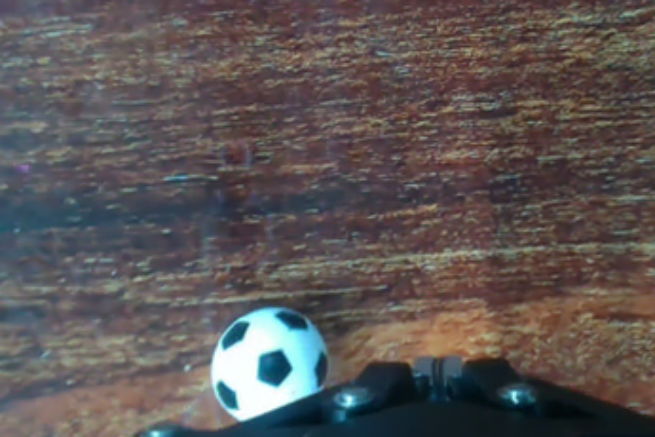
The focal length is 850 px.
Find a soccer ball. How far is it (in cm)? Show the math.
Position in the image: (270, 352)
Edges: (212, 381), (319, 337)
Span in pixels = sqrt((319 - 212)^2 + (381 - 337)^2) = 116 px
True span ≈ 3.4 cm
Depth = focal length * true span / span in pixels = 850 * 3.4 / 116 = 24.9 cm
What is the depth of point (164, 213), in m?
0.28
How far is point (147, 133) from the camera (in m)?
0.28
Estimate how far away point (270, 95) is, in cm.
29.1
